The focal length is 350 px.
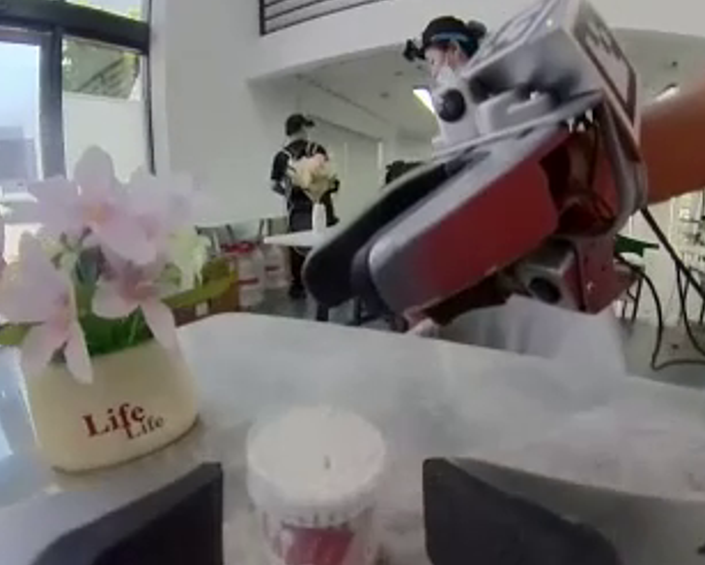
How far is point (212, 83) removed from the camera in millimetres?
2816

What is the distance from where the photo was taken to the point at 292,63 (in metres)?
3.034

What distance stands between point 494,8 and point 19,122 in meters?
3.553

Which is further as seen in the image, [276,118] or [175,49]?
[276,118]

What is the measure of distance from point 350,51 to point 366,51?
0.144 meters

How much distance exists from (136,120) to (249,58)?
1435 millimetres

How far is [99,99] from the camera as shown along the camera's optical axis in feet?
6.891

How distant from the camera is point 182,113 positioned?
259.7cm

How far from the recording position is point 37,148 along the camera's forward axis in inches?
68.89

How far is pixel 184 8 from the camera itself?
235.6cm

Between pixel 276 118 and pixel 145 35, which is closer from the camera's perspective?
pixel 145 35

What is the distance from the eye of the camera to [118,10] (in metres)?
2.028

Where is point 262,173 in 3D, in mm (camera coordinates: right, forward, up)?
(-969, 3657, 1223)

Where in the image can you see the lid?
(313,453)

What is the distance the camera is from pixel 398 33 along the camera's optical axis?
259.4cm

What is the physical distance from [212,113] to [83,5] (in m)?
1.438

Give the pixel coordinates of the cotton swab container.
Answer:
(313, 536)

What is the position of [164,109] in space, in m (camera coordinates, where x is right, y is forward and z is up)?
(-1.516, 2.444, 1.470)
